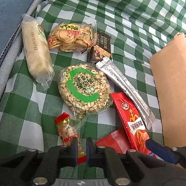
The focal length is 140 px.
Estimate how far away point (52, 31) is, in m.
0.222
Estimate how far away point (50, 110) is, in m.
0.199
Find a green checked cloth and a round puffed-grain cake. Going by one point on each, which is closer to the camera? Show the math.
Green checked cloth: at (20, 97), depth: about 16.2 cm
Round puffed-grain cake: at (84, 88), depth: about 20.2 cm
Depths: 16.2 < 20.2
Closer: green checked cloth
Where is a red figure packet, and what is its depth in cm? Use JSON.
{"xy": [131, 120], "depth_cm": 21.2}
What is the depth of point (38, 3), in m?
0.252
